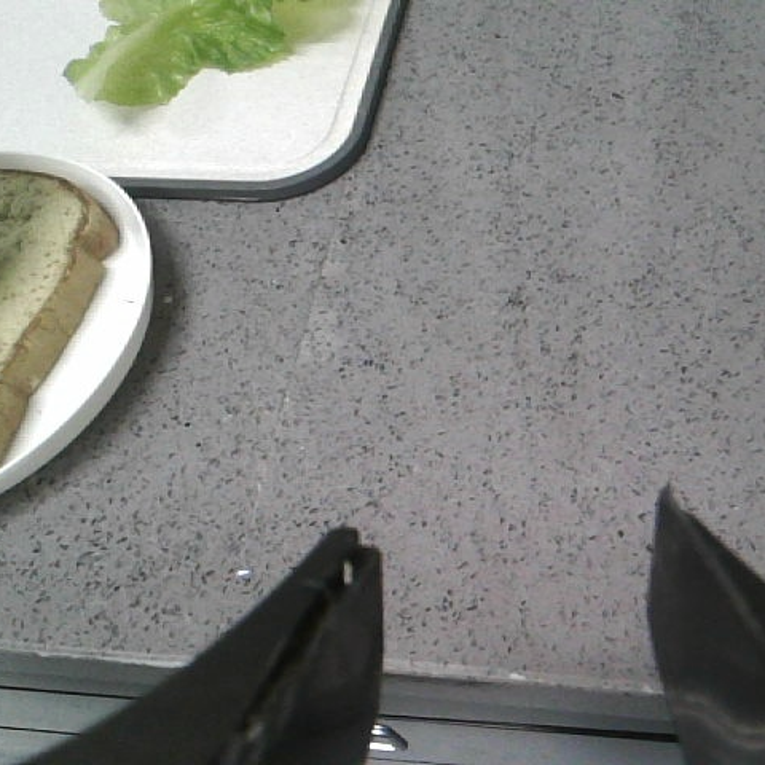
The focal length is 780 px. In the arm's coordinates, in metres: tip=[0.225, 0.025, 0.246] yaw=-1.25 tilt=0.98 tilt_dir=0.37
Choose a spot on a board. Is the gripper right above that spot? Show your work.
Board: pixel (295, 134)
Spot straight below the gripper: (557, 751)
Error right in the picture ≈ -0.108 m
Error up in the picture ≈ 0.265 m
Picture right, in the arm's axes = (cos(yaw), sin(yaw)) = (cos(-1.25), sin(-1.25)) = (0.315, -0.949)
Picture up, in the arm's axes = (-sin(yaw), cos(yaw)) = (0.949, 0.315)
Move = error right × picture right + error up × picture up = -0.108 × (0.315, -0.949) + 0.265 × (0.949, 0.315) = (0.217, 0.186) m
Target = tip + move = (0.225, 0.025) + (0.217, 0.186) = (0.442, 0.211) m
Length of the move = √(0.217² + 0.186²) = 0.286 m
Lined up (within 0.02 m)? 0.286 ≥ 0.02, so no
